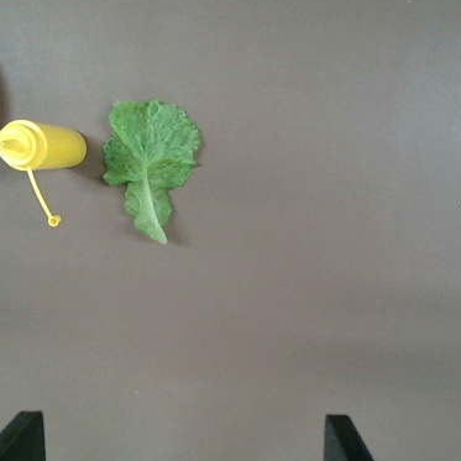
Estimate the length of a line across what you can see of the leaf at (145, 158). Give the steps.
Physical size ≈ 13.7 cm
Endpoints: (126, 209), (166, 103)
Apparent size = √((166 - 126)² + (209 - 103)²) = 113 px
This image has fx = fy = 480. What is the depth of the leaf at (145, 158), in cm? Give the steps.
Distance from the camera = focal length · physical size / apparent size = 480 · 13.7 / 113 = 58.2 cm
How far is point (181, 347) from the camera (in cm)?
64.2
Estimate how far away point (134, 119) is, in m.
0.57
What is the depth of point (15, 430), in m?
0.13
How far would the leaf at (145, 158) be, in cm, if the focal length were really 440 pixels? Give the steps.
Distance from the camera = focal length · physical size / apparent size = 440 · 13.7 / 113 = 53.3 cm
